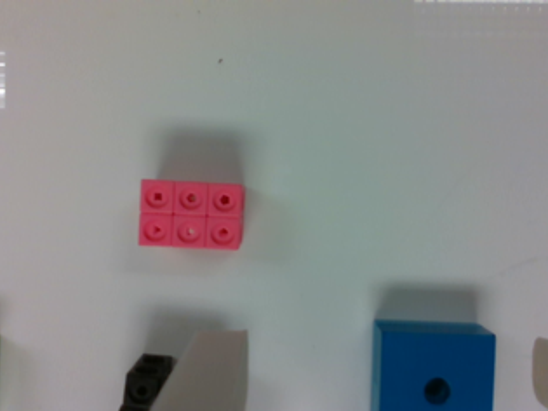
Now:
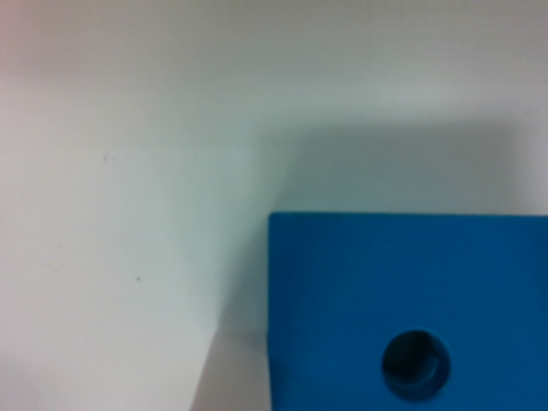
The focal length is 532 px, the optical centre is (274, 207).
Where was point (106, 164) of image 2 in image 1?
[303, 296]
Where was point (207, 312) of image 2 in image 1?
[344, 361]
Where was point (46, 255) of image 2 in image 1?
[277, 334]
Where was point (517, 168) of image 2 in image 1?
[482, 302]
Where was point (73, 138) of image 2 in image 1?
[290, 285]
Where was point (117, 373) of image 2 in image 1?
[306, 385]
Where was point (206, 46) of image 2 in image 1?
[345, 247]
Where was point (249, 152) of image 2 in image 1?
[363, 292]
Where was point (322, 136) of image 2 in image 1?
[395, 286]
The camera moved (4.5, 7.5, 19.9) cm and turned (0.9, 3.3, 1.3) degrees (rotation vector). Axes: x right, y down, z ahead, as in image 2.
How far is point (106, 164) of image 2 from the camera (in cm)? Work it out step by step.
In image 1: (303, 296)
Lens distortion: small
With the camera's turn undone = (303, 296) rotated by (-0.9, -3.3, -1.3) degrees = (274, 304)
Parallax in x = 274 - 106 = 168 px
Pixels from centre = 274 - 274 = 0 px
Depth = (focal length · move right - pixels from centre · move ahead) / parallax = (532 · 4.5 - 0 · 19.9) / 168 = (2394 - 0) / 168 = 2394 / 168 = 14.2 cm
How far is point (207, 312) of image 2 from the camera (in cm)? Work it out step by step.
In image 1: (344, 361)
Lens distortion: small
With the camera's turn undone = (344, 361) rotated by (-0.9, -3.3, -1.3) degrees = (317, 368)
Parallax in x = 317 - 207 = 110 px
Pixels from centre = 317 - 274 = 43 px
Depth = (focal length · move right - pixels from centre · move ahead) / parallax = (532 · 4.5 - 43 · 19.9) / 110 = (2394 - 855.7) / 110 = 1538.3 / 110 = 14.0 cm
